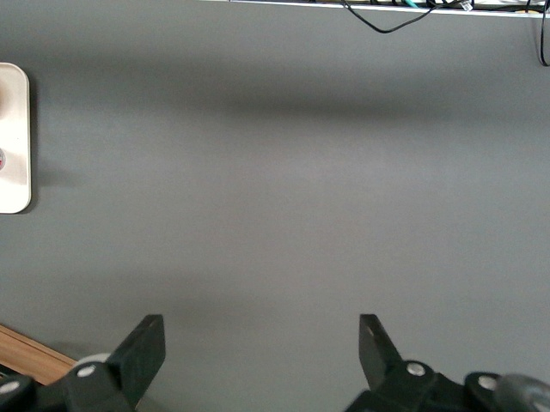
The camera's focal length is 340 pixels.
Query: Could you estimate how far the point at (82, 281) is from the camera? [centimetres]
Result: Around 61.3 cm
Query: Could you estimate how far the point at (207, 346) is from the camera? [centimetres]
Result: Around 63.2 cm
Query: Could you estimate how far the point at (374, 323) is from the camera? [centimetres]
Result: Around 13.1 cm
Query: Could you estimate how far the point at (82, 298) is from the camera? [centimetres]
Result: Around 61.7 cm
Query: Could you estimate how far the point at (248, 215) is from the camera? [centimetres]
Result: Around 60.9 cm
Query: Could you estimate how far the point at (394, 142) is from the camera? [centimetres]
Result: Around 60.2 cm
